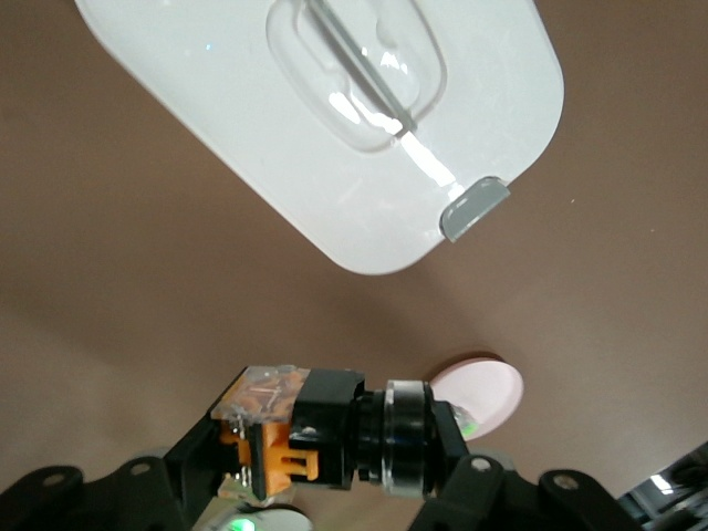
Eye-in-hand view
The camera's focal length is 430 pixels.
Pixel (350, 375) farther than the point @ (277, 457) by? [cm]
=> 2 cm
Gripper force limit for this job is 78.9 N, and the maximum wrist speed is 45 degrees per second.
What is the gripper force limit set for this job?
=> The gripper force limit is 78.9 N.
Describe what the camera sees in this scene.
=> A white container with a rounded corner, a recessed handle and a grey clip sits on a brown surface at the top of the view. Black and orange gripper parts cover much of the bottom edge, with a pale pink round object partly behind them. Something dark with a bright reflection shows in the lower right corner.
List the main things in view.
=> White lidded container, pale pink round object, black and orange gripper parts, brown surface
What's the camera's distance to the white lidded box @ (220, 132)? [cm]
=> 29 cm
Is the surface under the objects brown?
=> Yes, the surface is a plain brown.
